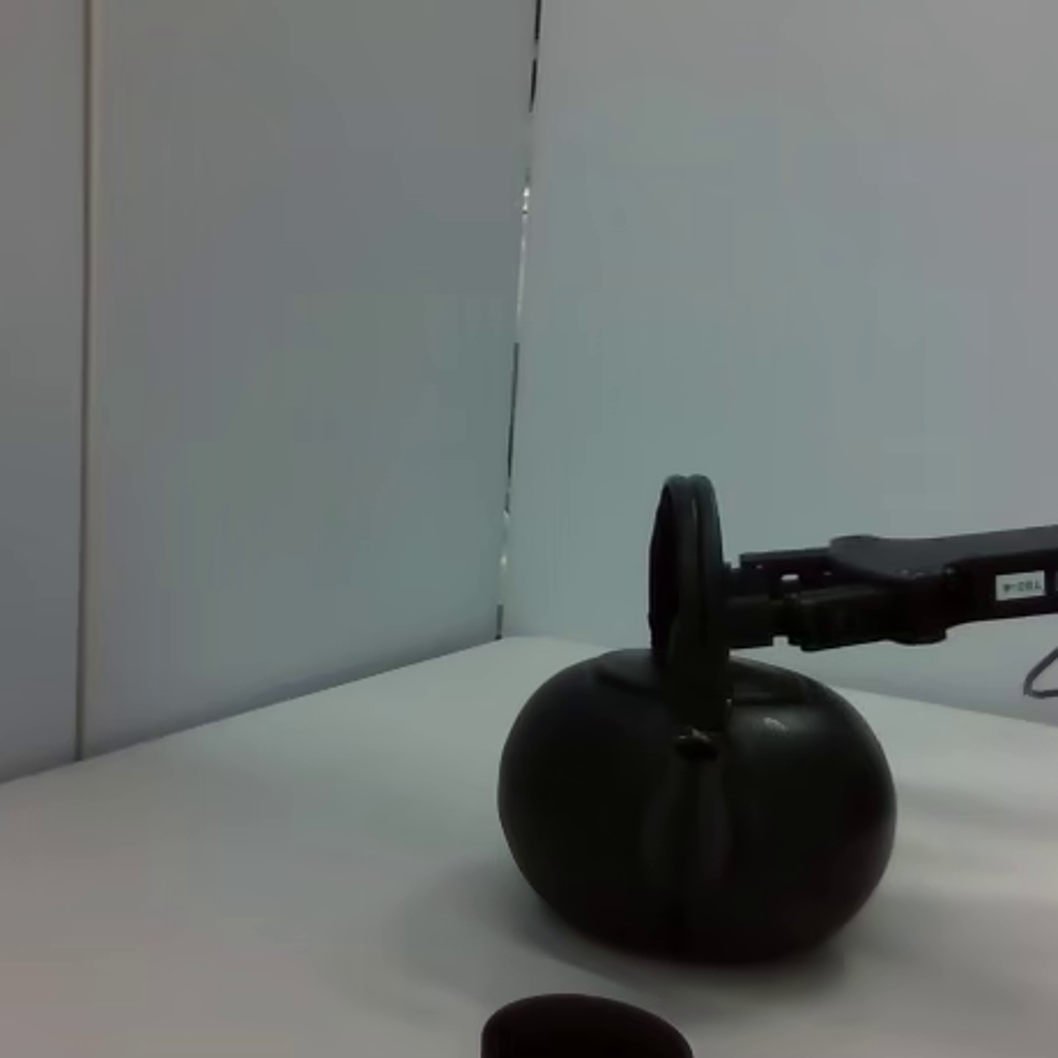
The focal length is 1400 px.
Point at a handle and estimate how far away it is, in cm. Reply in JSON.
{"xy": [691, 576], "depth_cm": 44.3}
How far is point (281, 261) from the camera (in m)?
0.73
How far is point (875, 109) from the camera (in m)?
0.83
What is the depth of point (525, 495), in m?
0.97
